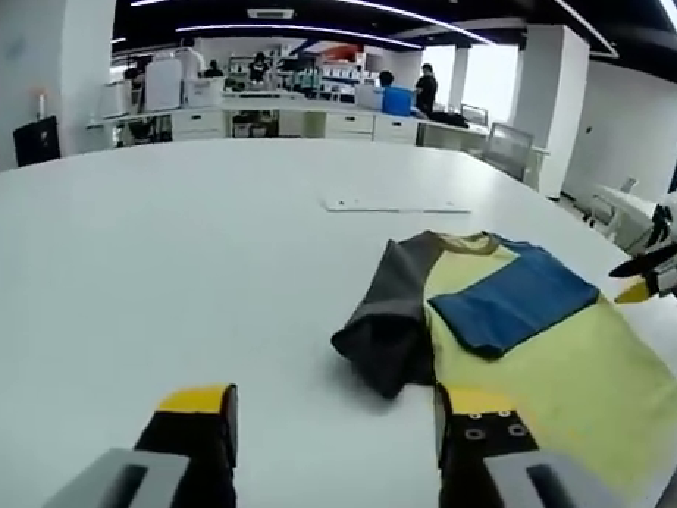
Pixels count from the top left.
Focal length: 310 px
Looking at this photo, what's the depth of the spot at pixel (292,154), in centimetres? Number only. 79.6
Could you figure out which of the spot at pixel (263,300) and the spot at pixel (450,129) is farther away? spot at pixel (450,129)
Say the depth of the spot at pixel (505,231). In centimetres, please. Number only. 52.2
